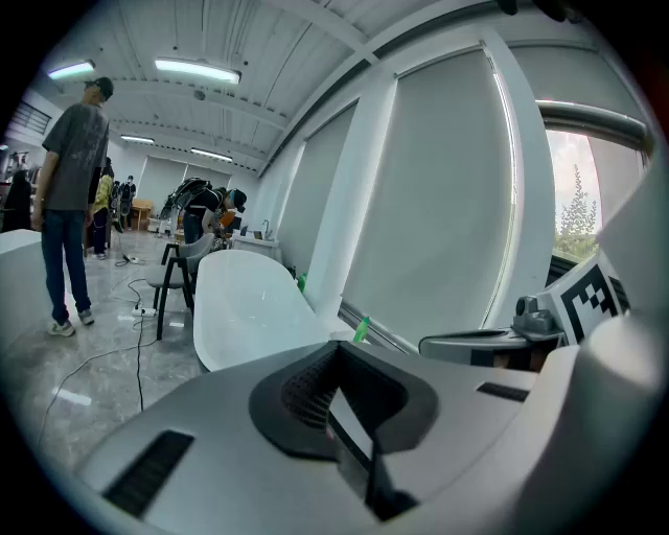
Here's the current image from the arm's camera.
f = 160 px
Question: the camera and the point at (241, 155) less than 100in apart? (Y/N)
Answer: N

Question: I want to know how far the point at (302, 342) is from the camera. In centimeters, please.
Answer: 86.1

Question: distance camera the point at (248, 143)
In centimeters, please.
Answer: 296.3

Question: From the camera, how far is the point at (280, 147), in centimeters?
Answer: 279.1

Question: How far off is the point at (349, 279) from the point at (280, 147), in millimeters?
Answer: 3377

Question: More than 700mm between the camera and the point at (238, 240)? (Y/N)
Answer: Y

